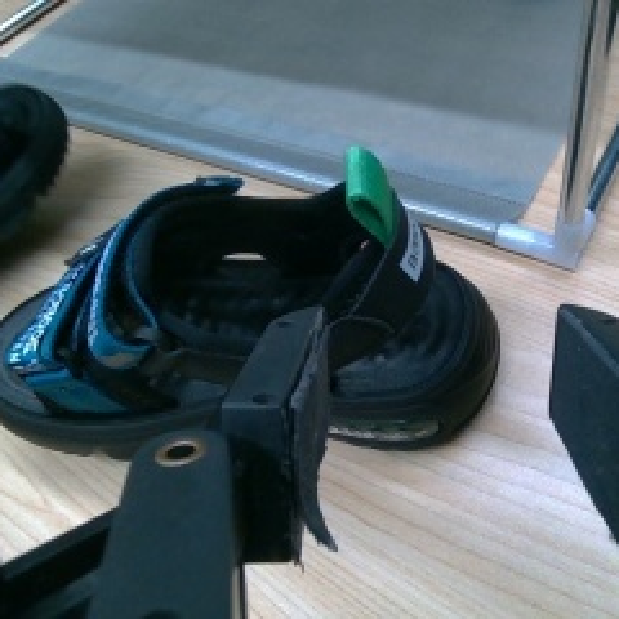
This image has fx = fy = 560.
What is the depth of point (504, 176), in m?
0.270
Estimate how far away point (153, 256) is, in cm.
16.0
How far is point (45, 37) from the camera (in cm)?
43.6
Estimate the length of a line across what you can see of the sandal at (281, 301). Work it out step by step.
Actual span ≈ 17.5 cm
Edges: (20, 308), (481, 296)
Apparent span = √((481 − 20)² + (308 − 296)²) = 461 px
